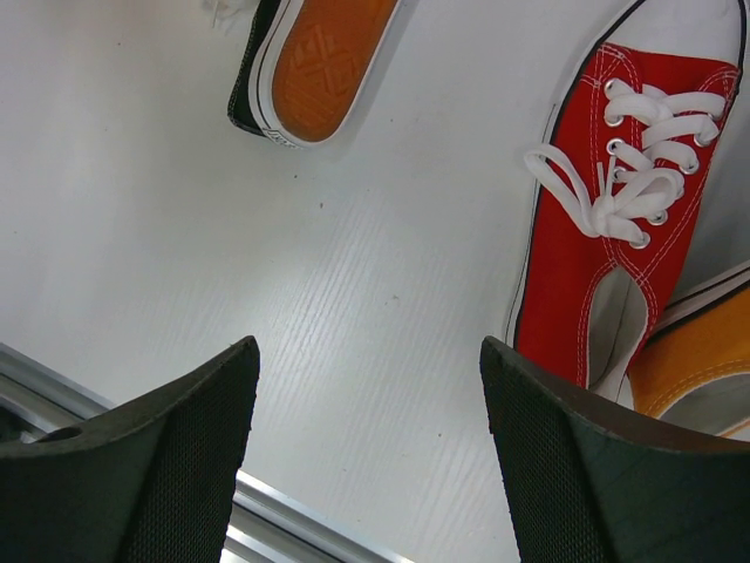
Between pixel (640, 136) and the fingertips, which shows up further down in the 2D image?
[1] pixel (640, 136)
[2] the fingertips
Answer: 2
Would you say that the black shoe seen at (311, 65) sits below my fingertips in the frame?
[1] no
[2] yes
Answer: 1
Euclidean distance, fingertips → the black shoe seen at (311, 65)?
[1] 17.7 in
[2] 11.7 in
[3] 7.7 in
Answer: 3
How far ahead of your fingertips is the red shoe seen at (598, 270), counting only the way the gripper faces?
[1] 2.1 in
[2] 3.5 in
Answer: 2
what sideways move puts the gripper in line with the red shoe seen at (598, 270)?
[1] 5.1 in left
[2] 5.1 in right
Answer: 2
